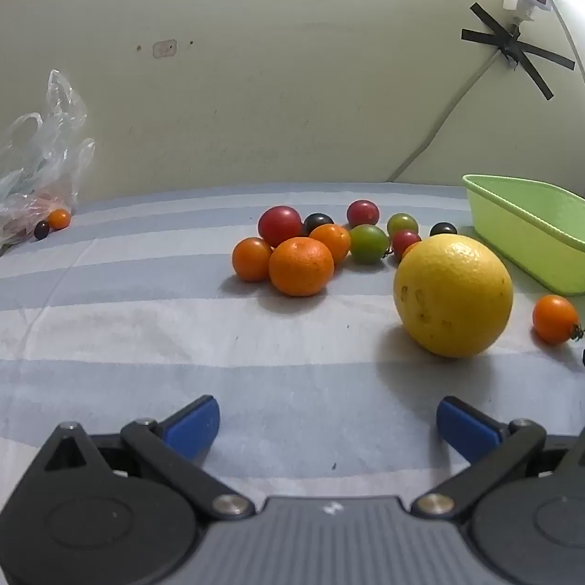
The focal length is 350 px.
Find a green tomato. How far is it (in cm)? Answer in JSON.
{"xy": [369, 242], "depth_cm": 25.0}
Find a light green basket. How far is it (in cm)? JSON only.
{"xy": [558, 236], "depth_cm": 21.0}
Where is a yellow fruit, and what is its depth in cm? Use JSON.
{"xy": [452, 287], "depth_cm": 15.4}
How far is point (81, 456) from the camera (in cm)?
6.7
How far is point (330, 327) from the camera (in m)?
0.20
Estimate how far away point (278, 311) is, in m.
0.21
